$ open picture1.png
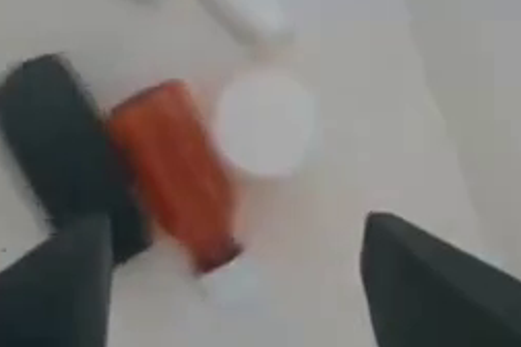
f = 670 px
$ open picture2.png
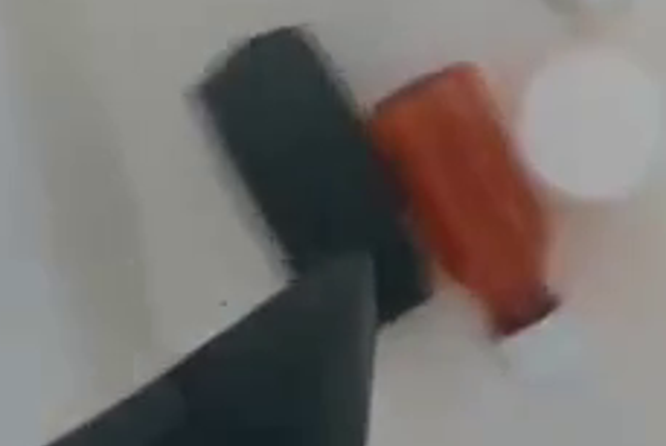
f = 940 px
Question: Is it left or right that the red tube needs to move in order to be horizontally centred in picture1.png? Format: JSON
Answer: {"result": "right"}

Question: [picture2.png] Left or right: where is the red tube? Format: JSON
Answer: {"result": "right"}

